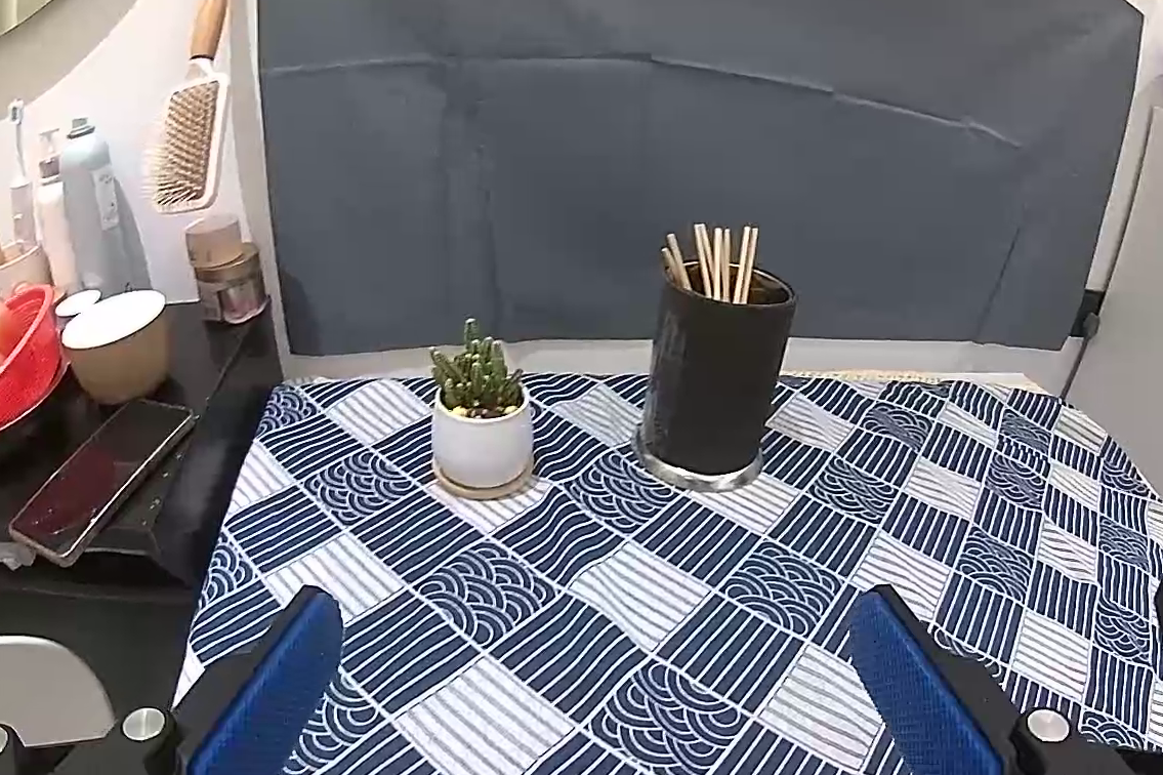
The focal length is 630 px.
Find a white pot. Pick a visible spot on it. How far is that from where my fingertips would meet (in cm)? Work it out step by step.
Where the fingertips would meet: pixel (591, 580), depth ≈ 13.1 cm
White pot: pixel (479, 452), depth ≈ 45.3 cm
Ahead = object depth - fingertip depth = 45.3 - 13.1 = 32.2 cm
Right of the fingertips ≈ -8.2 cm
Down from the fingertips ≈ -0.8 cm
Total distance = √(ahead² + right² + down²) = √(32.2² + (-8.2)² + (-0.8)²) = 33.2 cm
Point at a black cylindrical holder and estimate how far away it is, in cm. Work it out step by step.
Position in the image: (717, 355)
Opposite edges: (650, 365), (775, 387)
Size in the image = √((775 - 650)² + (387 - 365)²) = 127 px
True size ≈ 10.0 cm
Distance = focal length × true size / size in the image = 630 × 10.0 / 127 = 49.6 cm
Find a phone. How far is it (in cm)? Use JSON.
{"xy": [131, 443], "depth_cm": 37.4}
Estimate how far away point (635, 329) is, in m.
0.70
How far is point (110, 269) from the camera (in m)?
0.49
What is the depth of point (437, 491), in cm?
48.3
